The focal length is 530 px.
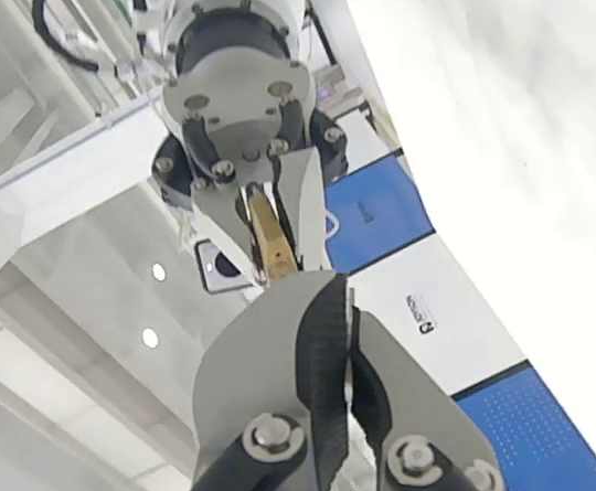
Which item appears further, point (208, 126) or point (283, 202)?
point (208, 126)

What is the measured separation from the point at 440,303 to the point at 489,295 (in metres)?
2.642

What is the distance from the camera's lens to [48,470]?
4275 mm

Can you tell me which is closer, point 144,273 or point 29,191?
point 29,191

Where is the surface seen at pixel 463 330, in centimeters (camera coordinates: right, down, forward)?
(94.3, 48.0, 292.7)

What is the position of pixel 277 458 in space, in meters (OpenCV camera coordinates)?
(-0.004, 0.035, 0.084)

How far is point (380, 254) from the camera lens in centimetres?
381.8

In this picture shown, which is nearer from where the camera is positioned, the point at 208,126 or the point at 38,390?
the point at 208,126

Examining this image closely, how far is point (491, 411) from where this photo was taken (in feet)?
7.964

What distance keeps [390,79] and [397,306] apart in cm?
280.3

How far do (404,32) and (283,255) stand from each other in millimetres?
353

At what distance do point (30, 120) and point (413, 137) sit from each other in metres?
5.539

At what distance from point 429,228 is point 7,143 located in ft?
12.589

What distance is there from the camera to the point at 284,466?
83 mm

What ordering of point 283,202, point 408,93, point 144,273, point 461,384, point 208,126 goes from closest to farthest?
point 283,202 < point 208,126 < point 408,93 < point 461,384 < point 144,273

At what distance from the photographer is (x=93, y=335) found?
5019 millimetres

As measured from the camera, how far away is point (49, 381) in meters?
4.389

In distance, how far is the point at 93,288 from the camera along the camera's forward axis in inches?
207.22

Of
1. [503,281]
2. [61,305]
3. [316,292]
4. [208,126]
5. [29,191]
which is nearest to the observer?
[316,292]

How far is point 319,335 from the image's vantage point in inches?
4.53

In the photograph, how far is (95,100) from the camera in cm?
578.2

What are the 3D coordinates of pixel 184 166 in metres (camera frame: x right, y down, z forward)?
(-0.050, -0.035, 0.253)

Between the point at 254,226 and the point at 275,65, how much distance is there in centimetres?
10.5
